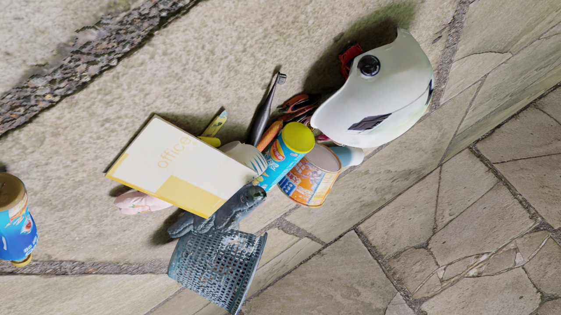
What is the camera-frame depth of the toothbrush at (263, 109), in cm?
75.5
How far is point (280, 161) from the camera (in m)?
0.846
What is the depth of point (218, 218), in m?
0.808
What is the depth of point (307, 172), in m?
0.956
